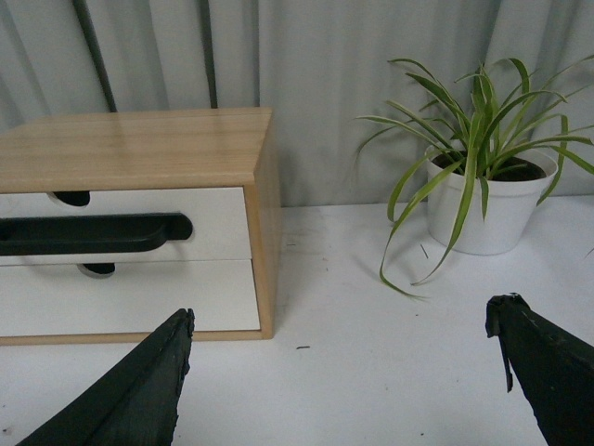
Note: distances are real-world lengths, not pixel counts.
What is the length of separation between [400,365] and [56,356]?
0.399 m

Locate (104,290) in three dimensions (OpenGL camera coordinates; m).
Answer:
(-0.208, -0.068, -0.396)

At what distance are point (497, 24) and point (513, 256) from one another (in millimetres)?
344

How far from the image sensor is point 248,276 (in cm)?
38.3

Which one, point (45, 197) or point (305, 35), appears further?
point (305, 35)

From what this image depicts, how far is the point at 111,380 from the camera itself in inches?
2.83

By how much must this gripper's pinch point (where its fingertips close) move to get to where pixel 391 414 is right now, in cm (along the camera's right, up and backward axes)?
(8.3, -15.9, -25.4)

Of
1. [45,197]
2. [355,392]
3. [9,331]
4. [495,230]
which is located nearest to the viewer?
[45,197]

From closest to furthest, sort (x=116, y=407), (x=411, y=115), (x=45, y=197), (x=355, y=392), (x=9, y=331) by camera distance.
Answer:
(x=116, y=407) < (x=45, y=197) < (x=355, y=392) < (x=9, y=331) < (x=411, y=115)

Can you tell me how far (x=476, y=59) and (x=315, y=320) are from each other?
481mm

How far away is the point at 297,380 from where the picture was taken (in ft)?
1.285

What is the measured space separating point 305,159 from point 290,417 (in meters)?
0.439

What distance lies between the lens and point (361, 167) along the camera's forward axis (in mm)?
681

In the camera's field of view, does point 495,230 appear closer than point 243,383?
No

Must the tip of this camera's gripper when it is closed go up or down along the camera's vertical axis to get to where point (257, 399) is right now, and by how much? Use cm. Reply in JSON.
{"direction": "down", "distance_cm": 15.2}

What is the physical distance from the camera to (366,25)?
1.789 feet

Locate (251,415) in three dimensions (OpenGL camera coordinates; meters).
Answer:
(-0.044, -0.184, -0.360)

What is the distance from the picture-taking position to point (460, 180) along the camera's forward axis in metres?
0.510

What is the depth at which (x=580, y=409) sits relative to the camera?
7.4cm

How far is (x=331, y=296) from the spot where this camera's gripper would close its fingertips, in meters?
0.413

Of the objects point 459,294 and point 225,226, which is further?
point 459,294

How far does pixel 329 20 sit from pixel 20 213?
18.35 inches

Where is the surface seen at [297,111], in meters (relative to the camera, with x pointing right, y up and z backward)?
(0.000, 0.192, -0.615)

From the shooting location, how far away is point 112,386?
71mm

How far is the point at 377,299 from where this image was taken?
49.6 cm

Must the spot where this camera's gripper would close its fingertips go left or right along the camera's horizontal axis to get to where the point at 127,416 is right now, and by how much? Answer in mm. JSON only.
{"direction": "left", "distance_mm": 40}

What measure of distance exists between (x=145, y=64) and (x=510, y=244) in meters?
0.624
